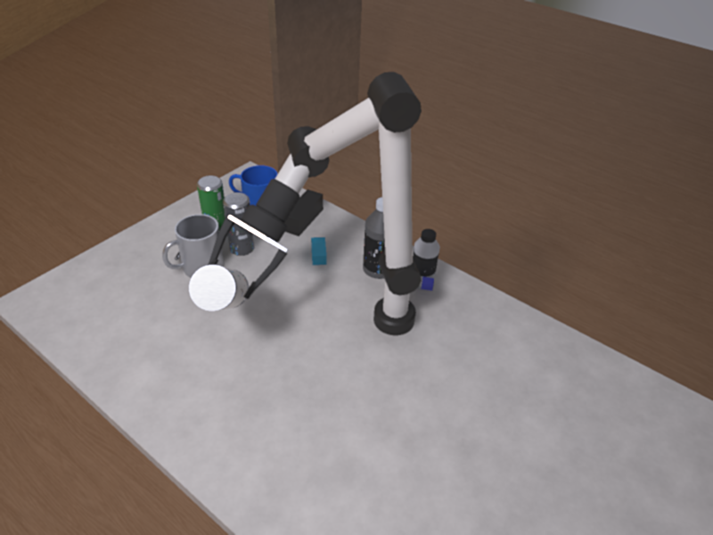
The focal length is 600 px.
(1) how far away is point x=121, y=348 from the camera in this shot
I need it in feet. Digits only.
Solution: 3.6
(2) Measure the straight-line distance from the block located at x=318, y=251 to point x=628, y=505. I need it in feet. Digits only.
Solution: 2.4
(3) Does the mug located at x=194, y=249 lie farther from the camera than point x=628, y=505?
Solution: Yes.
(4) The block located at x=318, y=251 vs point x=660, y=332, which is nearer the lens?
Solution: block located at x=318, y=251
(5) Give the 3D distance separating point x=426, y=236 and point x=121, y=348. I need it in feet. Digits only.
Solution: 2.0
(6) Please report the distance between the lens and the can located at x=211, y=198. I need it in feet. Digits only.
Solution: 4.1
